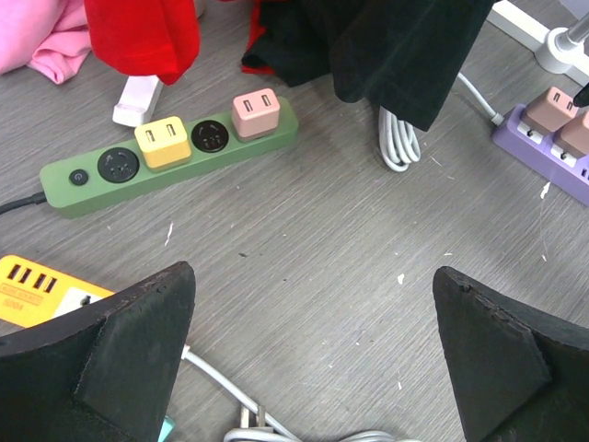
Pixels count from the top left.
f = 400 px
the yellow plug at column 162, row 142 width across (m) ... 0.041
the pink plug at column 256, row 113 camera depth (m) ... 0.359
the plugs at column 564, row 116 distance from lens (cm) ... 44.5
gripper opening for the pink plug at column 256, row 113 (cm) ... 4.5
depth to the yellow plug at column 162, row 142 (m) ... 0.335
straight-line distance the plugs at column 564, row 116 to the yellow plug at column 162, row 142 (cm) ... 42.7
